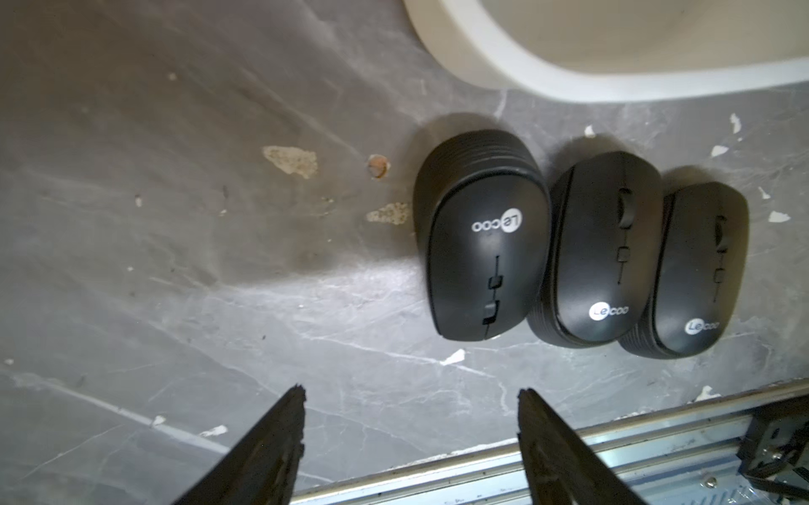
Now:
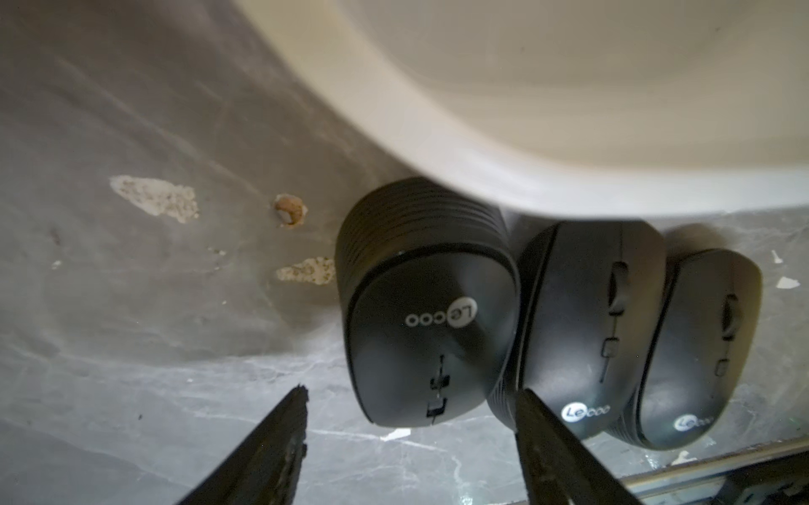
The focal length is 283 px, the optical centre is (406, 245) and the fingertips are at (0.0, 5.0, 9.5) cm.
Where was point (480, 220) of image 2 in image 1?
[520, 156]
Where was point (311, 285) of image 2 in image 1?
[391, 225]
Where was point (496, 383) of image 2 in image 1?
[535, 298]
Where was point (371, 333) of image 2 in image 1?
[447, 238]
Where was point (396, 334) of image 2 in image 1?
[465, 238]
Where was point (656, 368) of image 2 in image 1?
[665, 280]
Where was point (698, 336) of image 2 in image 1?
[696, 250]
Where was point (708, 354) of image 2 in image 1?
[706, 264]
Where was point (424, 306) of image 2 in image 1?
[485, 216]
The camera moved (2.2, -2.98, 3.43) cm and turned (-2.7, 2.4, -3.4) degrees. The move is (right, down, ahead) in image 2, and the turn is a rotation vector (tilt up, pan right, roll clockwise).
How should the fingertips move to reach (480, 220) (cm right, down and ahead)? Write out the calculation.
Match in image 1: (520, 156)
Lens distortion: small, but non-square pixels can throw off triangulation
Depth: about 7.9 cm
Right of the camera = (x - centre x) * depth / focal length = (480 - 406) * 7.9 / 283 = 2.1 cm
Down from the camera = (y - centre y) * depth / focal length = (220 - 245) * 7.9 / 283 = -0.7 cm
From the fingertips = (right, down, depth) - fingertips = (2.1, -0.7, 7.9) - (0.0, 5.0, 9.5) = (2.1, -5.7, -1.6) cm
Between the fingers? no
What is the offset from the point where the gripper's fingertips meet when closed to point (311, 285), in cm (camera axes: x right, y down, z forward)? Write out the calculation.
Match in image 1: (391, 225)
Lens distortion: small
Without the rotation = (391, 225) rotated by (2.7, -2.4, 3.4) degrees = (381, 210)
Disparity in y = 210 - 285 = -75 px
Pixels from centre = 210 - 245 = -35 px
Depth = (focal length * move down - pixels from centre * move ahead) / disparity = (283 * (-2.98) - (-35) * 3.43) / (-75) = (-843.34 - (-120.05)) / (-75) = -723.29 / (-75) = 9.6 cm
Right of the camera = (x - centre x) * depth / focal length = (311 - 406) * 9.6 / 283 = -3.2 cm
Down from the camera = (y - centre y) * depth / focal length = (285 - 245) * 9.6 / 283 = 1.4 cm
From the fingertips = (right, down, depth) - fingertips = (-3.2, 1.4, 9.6) - (0.0, 5.0, 9.5) = (-3.2, -3.6, 0.1) cm
Between the fingers? no
